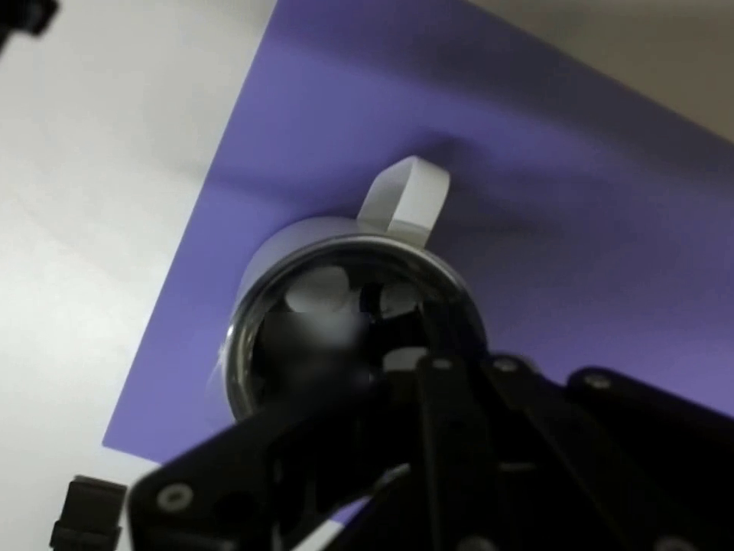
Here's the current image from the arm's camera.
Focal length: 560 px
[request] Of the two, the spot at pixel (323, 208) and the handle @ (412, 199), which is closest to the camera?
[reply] the handle @ (412, 199)
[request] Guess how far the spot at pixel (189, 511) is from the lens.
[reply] roughly 8.2 cm
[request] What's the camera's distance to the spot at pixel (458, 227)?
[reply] roughly 27.6 cm
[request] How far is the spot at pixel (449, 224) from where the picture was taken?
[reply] roughly 27.4 cm
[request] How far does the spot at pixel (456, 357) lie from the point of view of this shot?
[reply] roughly 13.4 cm
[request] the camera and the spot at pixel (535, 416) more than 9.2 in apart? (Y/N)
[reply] N
